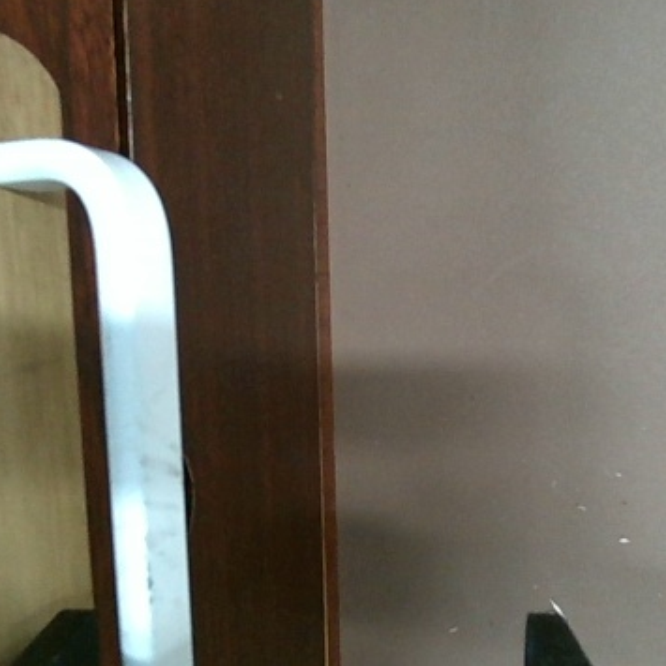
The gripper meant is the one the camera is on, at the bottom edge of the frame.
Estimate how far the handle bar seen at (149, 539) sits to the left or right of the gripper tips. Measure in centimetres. 2.7 left
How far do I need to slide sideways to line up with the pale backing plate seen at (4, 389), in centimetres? 5.6 left
